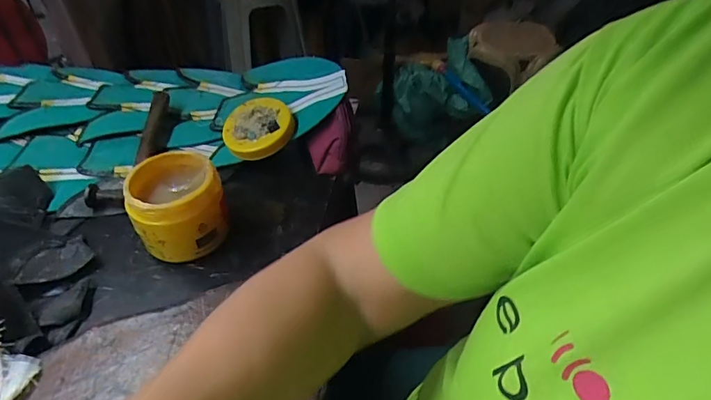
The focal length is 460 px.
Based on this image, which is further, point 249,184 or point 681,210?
point 249,184

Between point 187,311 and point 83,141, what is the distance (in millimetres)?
356

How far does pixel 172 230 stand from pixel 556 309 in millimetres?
364

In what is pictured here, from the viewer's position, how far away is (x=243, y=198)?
55.6cm

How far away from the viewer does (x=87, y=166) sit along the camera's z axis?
1.953 ft

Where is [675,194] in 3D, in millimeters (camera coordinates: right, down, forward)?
(121, -2, 172)

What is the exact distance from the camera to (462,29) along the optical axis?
151.4cm

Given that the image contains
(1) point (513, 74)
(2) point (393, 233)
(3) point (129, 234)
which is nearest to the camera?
(2) point (393, 233)

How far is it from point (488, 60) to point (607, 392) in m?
1.283

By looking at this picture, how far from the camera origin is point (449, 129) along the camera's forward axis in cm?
145.2

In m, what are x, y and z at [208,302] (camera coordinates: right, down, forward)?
(-0.139, 0.097, 0.432)

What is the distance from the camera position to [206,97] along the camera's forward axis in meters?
0.726

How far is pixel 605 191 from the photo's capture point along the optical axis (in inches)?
7.62

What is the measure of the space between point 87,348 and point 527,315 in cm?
37.2

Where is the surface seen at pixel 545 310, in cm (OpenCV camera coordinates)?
(9.0, 5.2, 21.6)

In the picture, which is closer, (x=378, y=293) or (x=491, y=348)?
(x=491, y=348)

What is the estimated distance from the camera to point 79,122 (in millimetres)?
654

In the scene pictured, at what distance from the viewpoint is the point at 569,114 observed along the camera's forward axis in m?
0.211

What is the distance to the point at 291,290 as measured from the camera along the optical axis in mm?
280

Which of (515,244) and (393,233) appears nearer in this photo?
(515,244)

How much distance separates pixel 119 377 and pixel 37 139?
432mm

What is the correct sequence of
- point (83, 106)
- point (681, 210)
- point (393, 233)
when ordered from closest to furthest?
point (681, 210)
point (393, 233)
point (83, 106)

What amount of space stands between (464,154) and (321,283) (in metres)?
0.119
